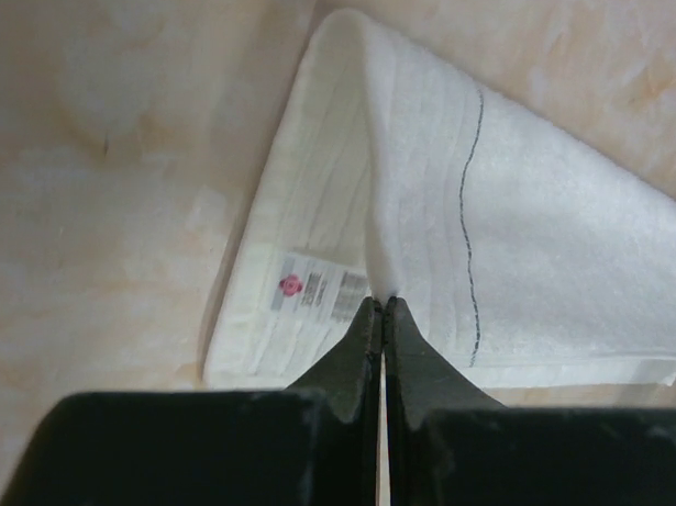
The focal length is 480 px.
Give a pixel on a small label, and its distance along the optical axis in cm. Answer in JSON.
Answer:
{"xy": [312, 288], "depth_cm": 22.3}

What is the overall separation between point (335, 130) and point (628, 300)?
0.876 feet

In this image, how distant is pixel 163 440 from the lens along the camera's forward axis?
33 mm

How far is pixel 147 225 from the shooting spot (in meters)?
0.178

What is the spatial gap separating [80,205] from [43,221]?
1.2 centimetres

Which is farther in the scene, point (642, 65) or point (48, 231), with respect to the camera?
point (642, 65)

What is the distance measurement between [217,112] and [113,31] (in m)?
0.039

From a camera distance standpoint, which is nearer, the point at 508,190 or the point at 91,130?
the point at 91,130

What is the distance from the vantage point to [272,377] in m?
0.233

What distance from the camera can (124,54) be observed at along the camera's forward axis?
0.505ft

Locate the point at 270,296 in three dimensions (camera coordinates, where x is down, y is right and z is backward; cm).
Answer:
(1.9, -2.9, -21.5)

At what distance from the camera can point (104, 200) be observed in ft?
0.550

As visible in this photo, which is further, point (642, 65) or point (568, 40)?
point (642, 65)

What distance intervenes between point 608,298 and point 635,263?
0.038m

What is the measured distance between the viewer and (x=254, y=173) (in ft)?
0.620

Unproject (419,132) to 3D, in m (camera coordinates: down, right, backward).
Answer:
(-0.053, 0.036, -0.207)

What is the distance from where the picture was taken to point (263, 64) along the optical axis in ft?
0.572

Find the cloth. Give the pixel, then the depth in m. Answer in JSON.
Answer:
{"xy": [571, 238], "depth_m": 0.287}

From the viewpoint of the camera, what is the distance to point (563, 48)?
24.1 cm
